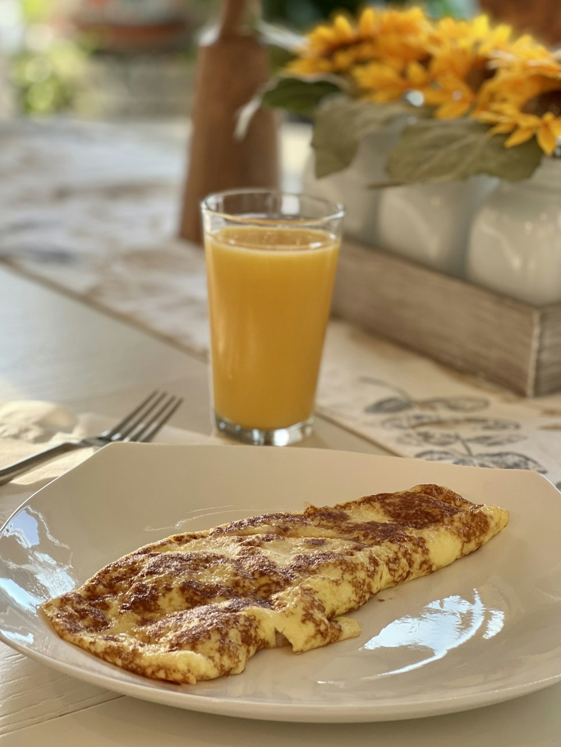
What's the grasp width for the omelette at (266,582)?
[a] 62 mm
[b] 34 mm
a
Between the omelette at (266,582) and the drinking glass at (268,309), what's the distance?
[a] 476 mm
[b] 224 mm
b
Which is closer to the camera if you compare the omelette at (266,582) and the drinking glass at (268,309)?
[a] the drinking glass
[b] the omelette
b
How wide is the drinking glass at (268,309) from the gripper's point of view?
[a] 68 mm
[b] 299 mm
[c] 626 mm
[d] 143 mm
a
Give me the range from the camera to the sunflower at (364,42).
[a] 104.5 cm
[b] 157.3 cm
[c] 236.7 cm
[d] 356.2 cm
a
